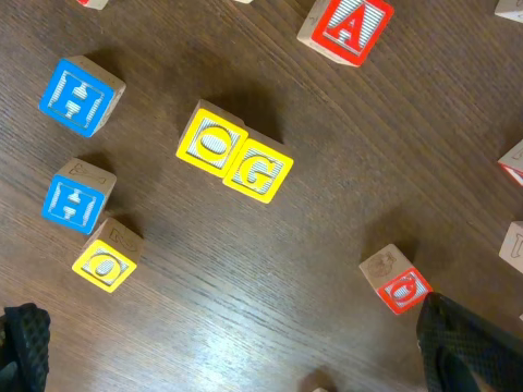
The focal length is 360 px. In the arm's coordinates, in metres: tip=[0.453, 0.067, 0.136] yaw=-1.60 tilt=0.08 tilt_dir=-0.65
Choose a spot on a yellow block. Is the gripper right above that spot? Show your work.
Yellow block: at (259, 169)
Where the gripper would land: (212, 178)
Offset right in the picture ≈ 0.027 m
Offset up in the picture ≈ 0.005 m
Picture right, in the arm's axes = (cos(yaw), sin(yaw)) = (cos(-1.60), sin(-1.60)) = (-0.029, -1.000)
Picture up, in the arm's axes = (-sin(yaw), cos(yaw)) = (1.000, -0.029)
Move = offset right × picture right + offset up × picture up = 0.027 × (-0.029, -1.000) + 0.005 × (1.000, -0.029) = (0.004, -0.027) m
New position = tip + move = (0.453, 0.067) + (0.004, -0.027) = (0.457, 0.040) m
Length of the move = √(0.004² + (-0.027)²) = 0.027 m
Lined up (within 0.02 m)? 0.027 ≥ 0.02, so no
